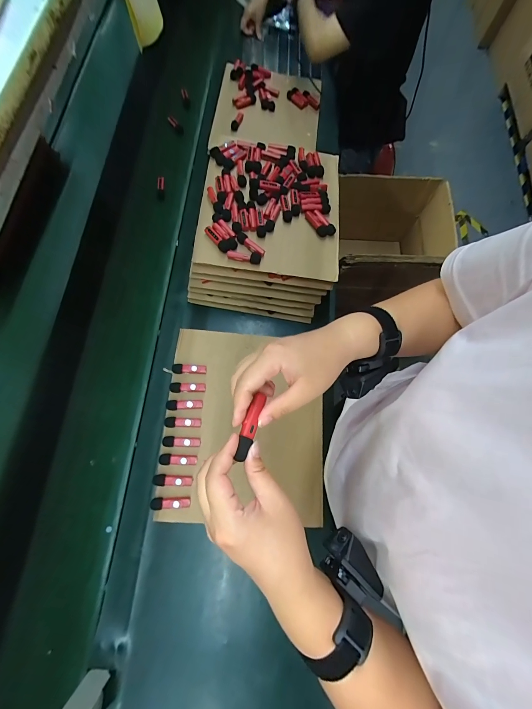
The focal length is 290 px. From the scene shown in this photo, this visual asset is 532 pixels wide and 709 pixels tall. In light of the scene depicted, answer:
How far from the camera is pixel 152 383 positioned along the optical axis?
2.073 feet

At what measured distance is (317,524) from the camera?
0.52 metres

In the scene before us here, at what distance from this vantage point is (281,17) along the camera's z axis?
105.3 cm

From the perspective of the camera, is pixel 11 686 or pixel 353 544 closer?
pixel 353 544

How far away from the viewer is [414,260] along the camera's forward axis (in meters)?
0.83

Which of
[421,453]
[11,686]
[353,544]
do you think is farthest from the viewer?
[11,686]

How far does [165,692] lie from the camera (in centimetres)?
48.6

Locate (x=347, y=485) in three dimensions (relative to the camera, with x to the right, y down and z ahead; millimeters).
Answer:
(99, 159, 350)

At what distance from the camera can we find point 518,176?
1776mm

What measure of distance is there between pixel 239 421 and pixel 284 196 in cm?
53.8

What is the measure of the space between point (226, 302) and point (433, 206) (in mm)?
867

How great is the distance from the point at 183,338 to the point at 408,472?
0.47 meters

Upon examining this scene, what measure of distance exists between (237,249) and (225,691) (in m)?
0.81

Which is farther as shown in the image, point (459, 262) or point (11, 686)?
point (11, 686)

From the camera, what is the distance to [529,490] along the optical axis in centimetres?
16.7

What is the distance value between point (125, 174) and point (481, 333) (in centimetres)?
105.5

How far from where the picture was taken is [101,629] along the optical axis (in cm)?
48.7

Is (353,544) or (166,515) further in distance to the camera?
(166,515)

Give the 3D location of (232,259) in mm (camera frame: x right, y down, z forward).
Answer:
(-66, -188, 568)

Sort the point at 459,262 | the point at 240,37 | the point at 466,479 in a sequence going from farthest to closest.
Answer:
the point at 240,37 → the point at 459,262 → the point at 466,479

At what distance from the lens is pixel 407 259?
0.84 meters

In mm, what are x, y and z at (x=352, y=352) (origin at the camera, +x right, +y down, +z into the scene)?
(87, -2, 291)

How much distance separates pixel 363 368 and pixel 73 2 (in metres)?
0.50
